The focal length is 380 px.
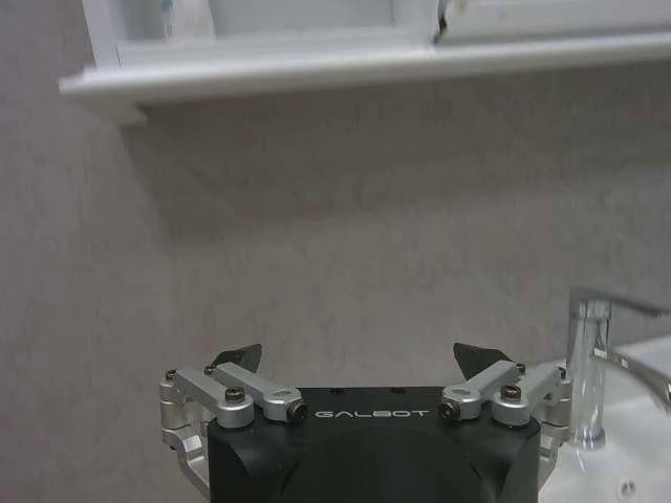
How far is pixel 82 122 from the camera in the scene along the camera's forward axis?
0.32m

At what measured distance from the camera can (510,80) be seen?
419mm

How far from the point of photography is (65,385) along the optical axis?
1.168 feet

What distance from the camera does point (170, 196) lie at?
351 mm

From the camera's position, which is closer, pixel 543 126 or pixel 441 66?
pixel 441 66

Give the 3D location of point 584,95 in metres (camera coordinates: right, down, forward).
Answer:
(0.306, -0.182, 0.447)

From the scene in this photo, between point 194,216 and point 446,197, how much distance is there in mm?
269

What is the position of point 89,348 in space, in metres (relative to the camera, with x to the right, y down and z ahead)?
(-0.228, 0.096, 0.356)

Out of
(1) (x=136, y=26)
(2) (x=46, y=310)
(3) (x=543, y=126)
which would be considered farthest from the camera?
(3) (x=543, y=126)

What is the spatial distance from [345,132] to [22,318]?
1.141ft

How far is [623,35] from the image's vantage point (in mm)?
331

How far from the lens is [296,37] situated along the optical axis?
28.4cm

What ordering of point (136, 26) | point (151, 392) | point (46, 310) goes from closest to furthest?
point (136, 26)
point (46, 310)
point (151, 392)

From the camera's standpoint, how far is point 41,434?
358 mm

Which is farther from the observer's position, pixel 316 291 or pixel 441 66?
pixel 316 291

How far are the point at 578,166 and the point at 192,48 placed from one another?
1.482ft

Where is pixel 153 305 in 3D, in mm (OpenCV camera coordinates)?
(-170, 56, 364)

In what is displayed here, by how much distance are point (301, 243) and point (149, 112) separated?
7.28 inches

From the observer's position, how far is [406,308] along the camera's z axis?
43.6 cm

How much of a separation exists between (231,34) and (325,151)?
0.443 feet

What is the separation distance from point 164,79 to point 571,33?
332 mm

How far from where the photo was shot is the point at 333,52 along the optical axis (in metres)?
0.28
